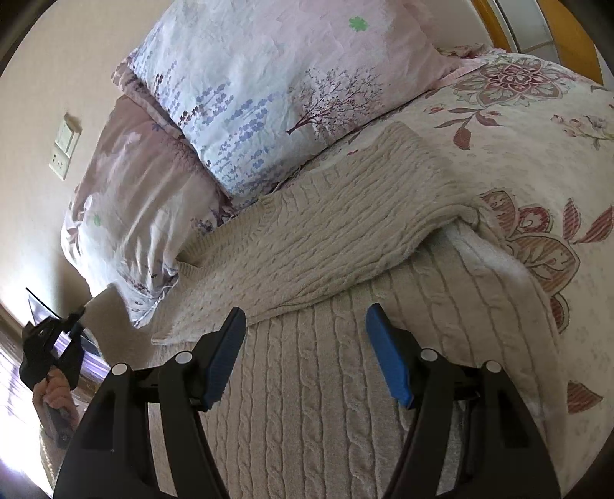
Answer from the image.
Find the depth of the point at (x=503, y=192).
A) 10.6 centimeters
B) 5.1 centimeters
A
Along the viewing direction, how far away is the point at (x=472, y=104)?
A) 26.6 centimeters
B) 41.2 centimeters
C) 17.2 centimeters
C
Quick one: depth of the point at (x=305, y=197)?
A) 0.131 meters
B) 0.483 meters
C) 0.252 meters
C
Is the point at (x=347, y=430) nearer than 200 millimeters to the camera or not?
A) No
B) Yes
B
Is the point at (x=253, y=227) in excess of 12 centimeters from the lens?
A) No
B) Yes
B
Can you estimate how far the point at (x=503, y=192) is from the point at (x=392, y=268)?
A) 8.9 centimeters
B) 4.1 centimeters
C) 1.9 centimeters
A
